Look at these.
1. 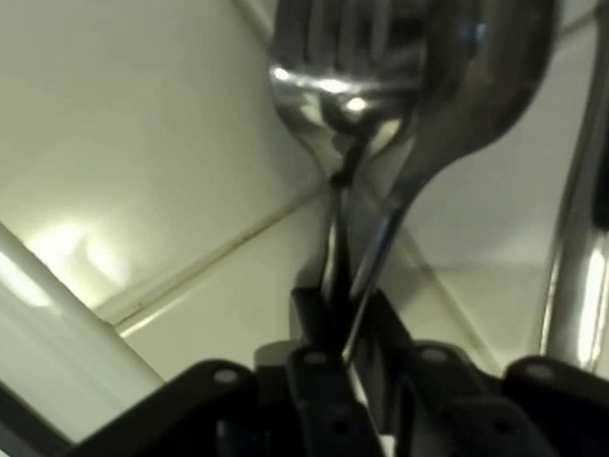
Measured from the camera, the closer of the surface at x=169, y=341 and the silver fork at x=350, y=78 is the silver fork at x=350, y=78.
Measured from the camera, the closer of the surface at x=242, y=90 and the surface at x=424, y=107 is the surface at x=424, y=107.
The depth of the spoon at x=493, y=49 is 12 centimeters.
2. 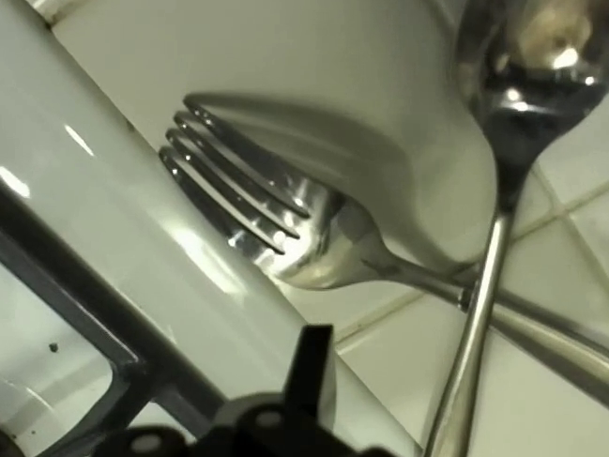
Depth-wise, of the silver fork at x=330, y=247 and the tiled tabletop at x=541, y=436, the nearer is the silver fork.
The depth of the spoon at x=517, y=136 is 15 centimeters.
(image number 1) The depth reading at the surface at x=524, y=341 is 19 centimeters.
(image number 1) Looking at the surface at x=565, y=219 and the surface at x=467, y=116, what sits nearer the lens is the surface at x=467, y=116.
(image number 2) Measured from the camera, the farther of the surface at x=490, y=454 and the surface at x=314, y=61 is the surface at x=490, y=454.
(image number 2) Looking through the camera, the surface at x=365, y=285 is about 20 centimeters away.
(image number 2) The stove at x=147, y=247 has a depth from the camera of 21 centimeters.
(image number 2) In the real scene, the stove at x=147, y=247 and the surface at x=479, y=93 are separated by 11 centimeters, point to point.
